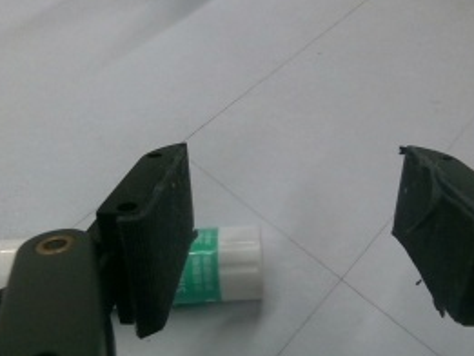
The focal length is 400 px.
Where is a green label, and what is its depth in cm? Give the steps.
Pixel: (197, 287)
Edge pixels: (194, 241), (198, 302)
Span in pixels = √((198 − 194)² + (302 − 241)²) = 61 px
Real span ≈ 2.0 cm
Depth = focal length × real span / span in pixels = 400 × 2.0 / 61 = 13.1 cm
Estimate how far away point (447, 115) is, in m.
0.187
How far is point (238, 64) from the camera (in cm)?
20.5
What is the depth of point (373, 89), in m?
0.196
